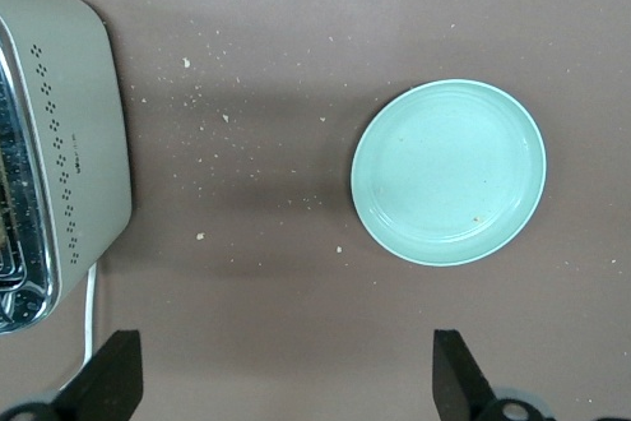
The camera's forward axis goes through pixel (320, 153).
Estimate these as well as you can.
What are the coordinates, in centimeters, of the toaster in a camera-centered frame with axes x right, y down, z forward? (-19.5, -6.7, 32.5)
